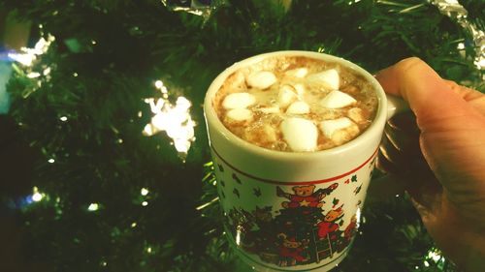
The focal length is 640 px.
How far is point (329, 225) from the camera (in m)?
0.298
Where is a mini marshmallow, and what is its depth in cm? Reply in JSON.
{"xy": [300, 134], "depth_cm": 27.9}
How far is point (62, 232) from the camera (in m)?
0.365
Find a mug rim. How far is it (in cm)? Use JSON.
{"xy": [293, 155], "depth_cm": 26.6}
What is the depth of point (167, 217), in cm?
35.3
